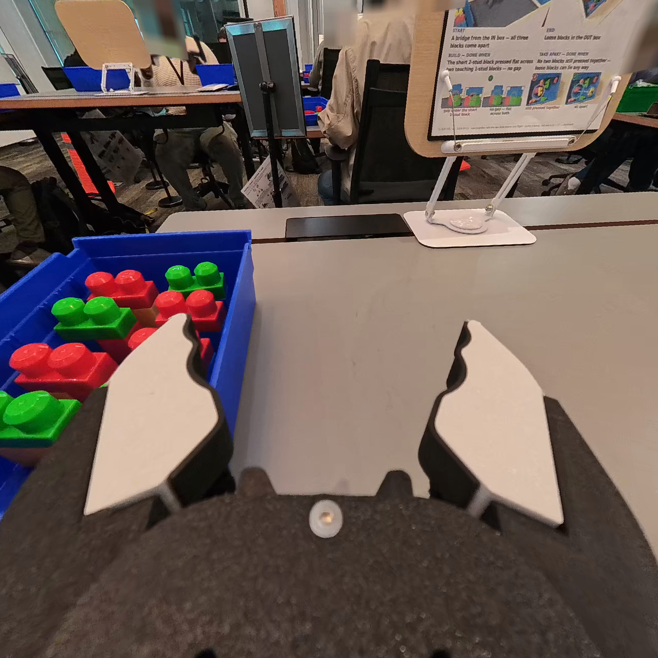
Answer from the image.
* **Distance (the surface at [574, 405], the surface at [235, 252]):** 41.4 centimeters
* **the surface at [78, 225] depth estimate:** 203.4 centimeters
* **real distance the surface at [171, 219] to the surface at [78, 225]:** 211.6 centimeters
* **closest between the surface at [519, 127] and the surface at [171, 219]:** The surface at [519, 127]
* **camera-to-surface at [235, 252] distance:** 35.5 centimeters
* **the surface at [574, 405] depth from viewpoint:** 27.9 centimeters
* **the surface at [318, 386] camera range:** 29.8 centimeters
* **distance between the surface at [519, 127] and the surface at [318, 386]:** 49.9 centimeters
